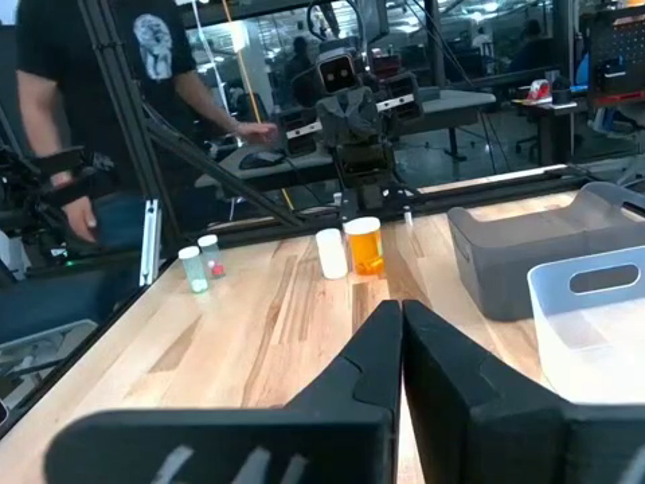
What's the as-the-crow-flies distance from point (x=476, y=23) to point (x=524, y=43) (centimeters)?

approx. 41.9 centimeters

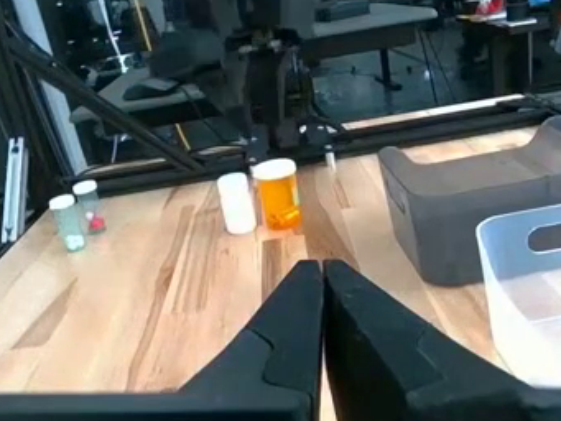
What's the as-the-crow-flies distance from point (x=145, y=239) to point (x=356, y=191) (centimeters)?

approx. 25.5 centimeters

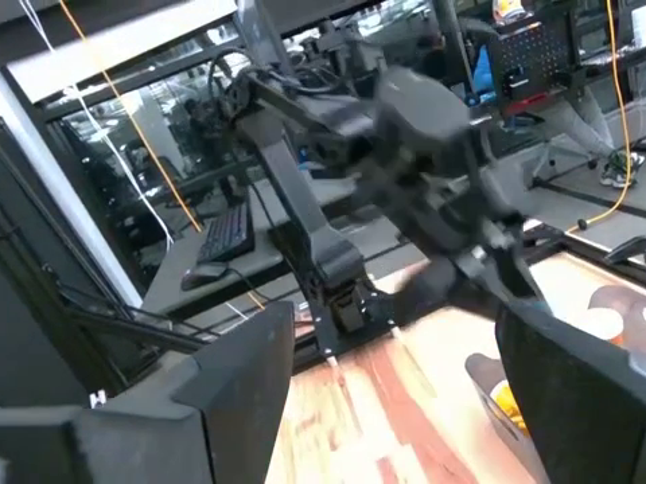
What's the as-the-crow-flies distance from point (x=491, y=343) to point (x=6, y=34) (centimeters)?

approx. 407.9 centimeters

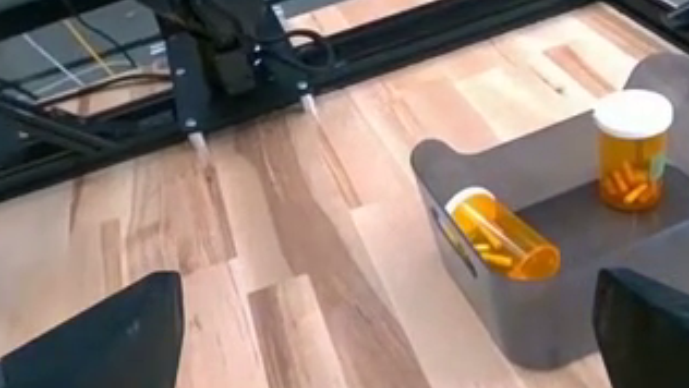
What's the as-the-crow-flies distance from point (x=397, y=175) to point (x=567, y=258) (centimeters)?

approx. 15.5 centimeters

